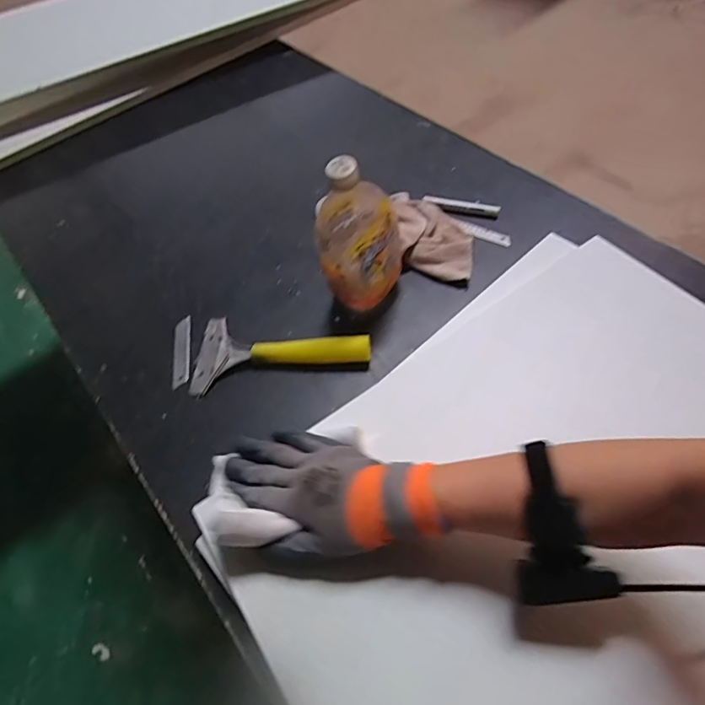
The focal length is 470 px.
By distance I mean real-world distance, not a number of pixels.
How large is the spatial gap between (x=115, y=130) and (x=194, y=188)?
286 millimetres

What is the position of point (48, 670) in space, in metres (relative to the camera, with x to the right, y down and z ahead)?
(-0.721, 0.753, 1.126)

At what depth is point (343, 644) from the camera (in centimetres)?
37.3

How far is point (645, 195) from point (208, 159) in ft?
5.77

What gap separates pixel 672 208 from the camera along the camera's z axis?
1.85 metres

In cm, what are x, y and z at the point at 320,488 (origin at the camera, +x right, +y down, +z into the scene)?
(-2.7, 11.3, 39.3)

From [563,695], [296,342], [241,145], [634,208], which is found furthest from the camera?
[634,208]

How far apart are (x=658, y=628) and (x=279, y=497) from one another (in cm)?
31.3

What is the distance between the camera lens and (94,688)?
1086 millimetres

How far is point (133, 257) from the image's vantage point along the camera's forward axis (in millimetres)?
724

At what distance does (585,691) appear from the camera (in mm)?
340

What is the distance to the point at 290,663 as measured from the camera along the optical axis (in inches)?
14.61

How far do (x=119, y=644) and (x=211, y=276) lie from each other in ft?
3.25

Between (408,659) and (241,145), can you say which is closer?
(408,659)

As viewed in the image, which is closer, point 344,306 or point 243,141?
point 344,306

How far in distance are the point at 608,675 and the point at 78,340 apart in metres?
0.68

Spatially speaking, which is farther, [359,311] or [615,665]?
[359,311]

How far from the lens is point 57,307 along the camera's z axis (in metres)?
0.68

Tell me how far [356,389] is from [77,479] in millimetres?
1242

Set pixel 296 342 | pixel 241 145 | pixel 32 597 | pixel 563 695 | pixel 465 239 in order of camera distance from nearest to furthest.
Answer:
pixel 563 695, pixel 296 342, pixel 465 239, pixel 241 145, pixel 32 597

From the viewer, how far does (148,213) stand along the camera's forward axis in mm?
776

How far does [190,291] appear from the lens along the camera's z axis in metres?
0.66

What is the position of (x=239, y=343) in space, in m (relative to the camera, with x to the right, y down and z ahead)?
(-0.138, -0.011, 0.582)
